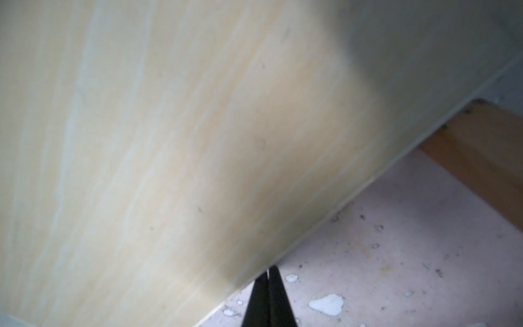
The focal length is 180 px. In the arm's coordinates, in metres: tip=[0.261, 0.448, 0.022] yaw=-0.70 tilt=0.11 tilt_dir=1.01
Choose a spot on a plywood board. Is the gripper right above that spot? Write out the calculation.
Plywood board: at (197, 124)
Going straight down, the gripper lands at: (265, 274)
Error right in the image: about -0.023 m
Error up in the image: about 0.072 m
Image right, in the arm's axes = (cos(yaw), sin(yaw)) = (cos(-0.70), sin(-0.70)) = (0.765, -0.644)
Image up, in the arm's axes = (-sin(yaw), cos(yaw)) = (0.644, 0.765)
Move = error right * image right + error up * image up = -0.023 * (0.765, -0.644) + 0.072 * (0.644, 0.765) = (0.029, 0.070) m
Goal = tip + move = (0.261, 0.448) + (0.029, 0.070) = (0.290, 0.518) m
Length of the move = sqrt(0.029^2 + 0.070^2) = 0.076 m
Lined up (within 0.02 m)? 0.076 >= 0.02, so no
